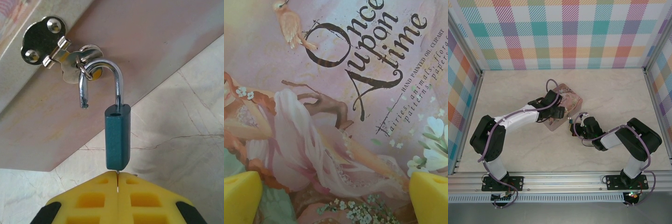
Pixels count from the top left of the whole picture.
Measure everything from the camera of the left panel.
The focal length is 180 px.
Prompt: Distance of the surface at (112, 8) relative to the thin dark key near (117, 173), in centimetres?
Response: 7.4 centimetres

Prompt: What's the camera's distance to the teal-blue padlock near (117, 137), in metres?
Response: 0.080 metres

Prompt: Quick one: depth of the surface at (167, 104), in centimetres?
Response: 11.5 centimetres

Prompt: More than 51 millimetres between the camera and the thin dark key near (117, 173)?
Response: Yes

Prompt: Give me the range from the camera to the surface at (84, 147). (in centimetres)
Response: 15.2 centimetres

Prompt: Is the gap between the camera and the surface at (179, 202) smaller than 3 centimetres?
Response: No

